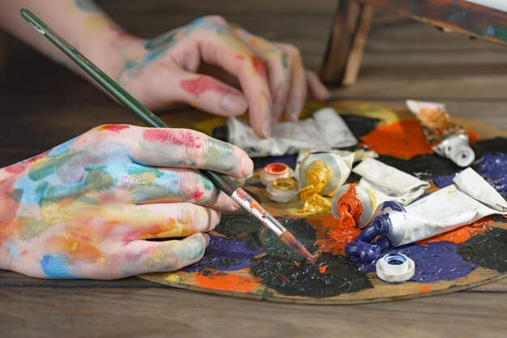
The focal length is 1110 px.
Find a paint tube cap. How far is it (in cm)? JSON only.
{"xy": [395, 268], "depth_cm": 60.7}
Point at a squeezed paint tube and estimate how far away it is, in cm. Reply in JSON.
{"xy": [289, 135], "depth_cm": 75.8}
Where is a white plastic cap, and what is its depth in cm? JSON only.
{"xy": [460, 151], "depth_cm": 72.2}
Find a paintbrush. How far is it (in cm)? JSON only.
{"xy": [157, 122], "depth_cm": 63.3}
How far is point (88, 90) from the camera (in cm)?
87.9
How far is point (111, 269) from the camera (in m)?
0.610
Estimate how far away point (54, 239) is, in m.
0.613
